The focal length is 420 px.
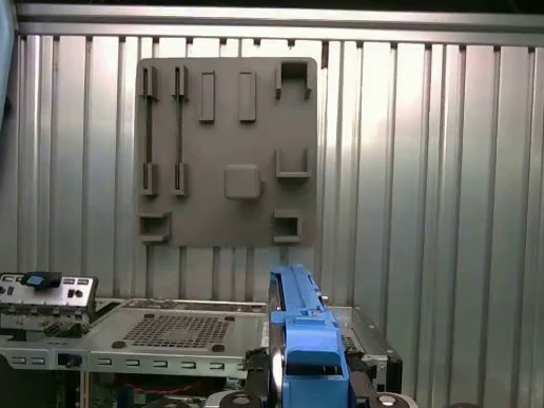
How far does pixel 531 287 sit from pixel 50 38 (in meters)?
0.640

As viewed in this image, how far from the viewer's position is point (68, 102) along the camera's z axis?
0.491 m

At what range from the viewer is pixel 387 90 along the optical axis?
0.488 metres

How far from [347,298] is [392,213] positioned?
0.372ft

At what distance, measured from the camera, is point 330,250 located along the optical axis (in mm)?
489

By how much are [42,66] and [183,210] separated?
24.1cm

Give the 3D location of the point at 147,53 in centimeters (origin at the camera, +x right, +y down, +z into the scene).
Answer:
(-14.7, -17.7, 49.0)

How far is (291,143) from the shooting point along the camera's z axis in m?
0.481

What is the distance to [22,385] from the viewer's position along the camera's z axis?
0.404 meters

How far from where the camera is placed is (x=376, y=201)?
1.603 feet

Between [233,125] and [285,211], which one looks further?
[233,125]

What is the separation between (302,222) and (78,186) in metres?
0.269

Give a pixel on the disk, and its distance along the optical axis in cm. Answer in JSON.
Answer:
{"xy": [299, 342], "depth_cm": 13.9}

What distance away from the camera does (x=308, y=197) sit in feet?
1.587

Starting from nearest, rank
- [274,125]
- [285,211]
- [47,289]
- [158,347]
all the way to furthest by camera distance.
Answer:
[158,347] < [47,289] < [285,211] < [274,125]

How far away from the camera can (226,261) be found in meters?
0.491

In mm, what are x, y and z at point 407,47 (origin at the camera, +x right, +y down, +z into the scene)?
(158, -182, 487)

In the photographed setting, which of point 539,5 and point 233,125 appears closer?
point 233,125
